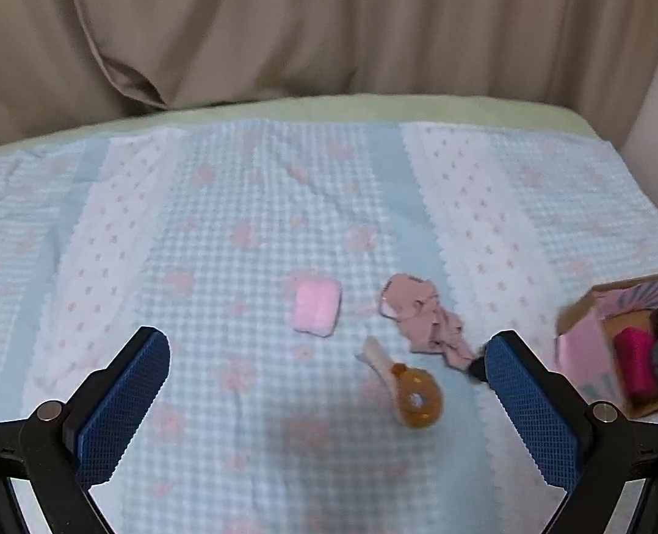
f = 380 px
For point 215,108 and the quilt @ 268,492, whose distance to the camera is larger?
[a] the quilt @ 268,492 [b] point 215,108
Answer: b
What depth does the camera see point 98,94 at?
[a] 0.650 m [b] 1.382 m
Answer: a
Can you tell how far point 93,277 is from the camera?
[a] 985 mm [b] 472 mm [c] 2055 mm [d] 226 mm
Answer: b
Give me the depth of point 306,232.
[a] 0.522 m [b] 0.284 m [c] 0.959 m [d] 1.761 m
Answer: a
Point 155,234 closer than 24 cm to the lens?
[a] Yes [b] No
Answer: b
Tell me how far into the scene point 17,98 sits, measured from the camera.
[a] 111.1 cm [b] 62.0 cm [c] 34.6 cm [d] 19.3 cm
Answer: b
